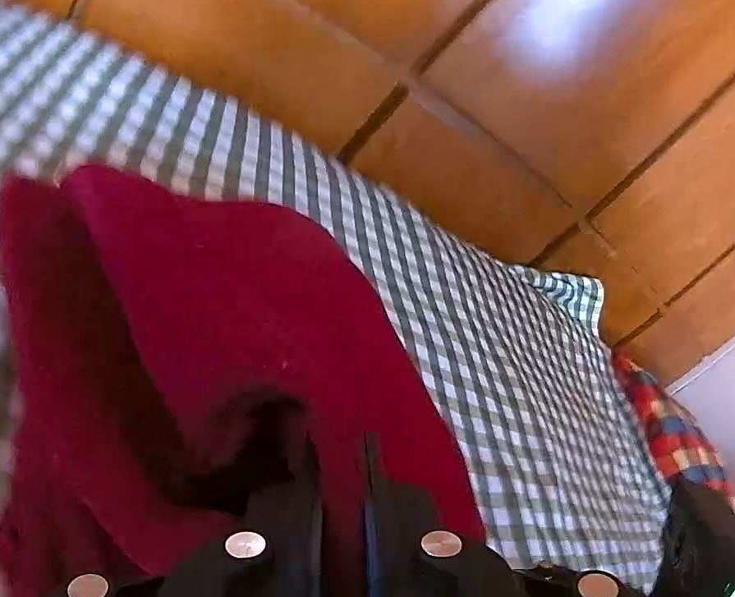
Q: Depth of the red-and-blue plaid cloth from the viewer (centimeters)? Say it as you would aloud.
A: Seventy-two centimetres.
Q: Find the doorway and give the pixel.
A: Doorway not found.
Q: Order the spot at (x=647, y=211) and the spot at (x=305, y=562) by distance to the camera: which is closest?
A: The spot at (x=305, y=562).
